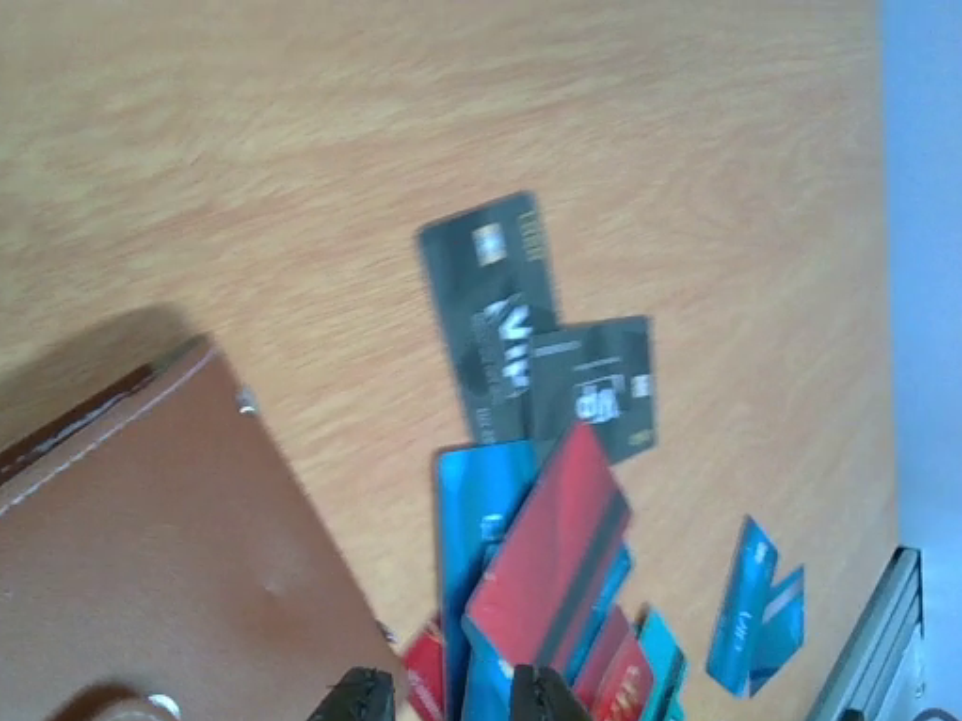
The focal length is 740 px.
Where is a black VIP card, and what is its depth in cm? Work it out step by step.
Location: (484, 255)
Endpoints: (473, 209), (528, 417)
Apparent size = sqrt((528 - 473)^2 + (417 - 209)^2) = 215 px
True size: about 6.7 cm
Distance = focal length * true size / apparent size = 740 * 6.7 / 215 = 23.1 cm
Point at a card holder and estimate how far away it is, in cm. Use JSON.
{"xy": [117, 612], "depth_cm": 13.2}
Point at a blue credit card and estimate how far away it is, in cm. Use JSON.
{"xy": [484, 480], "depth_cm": 22.5}
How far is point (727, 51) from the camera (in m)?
0.332
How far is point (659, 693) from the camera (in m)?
0.313
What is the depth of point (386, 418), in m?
0.198
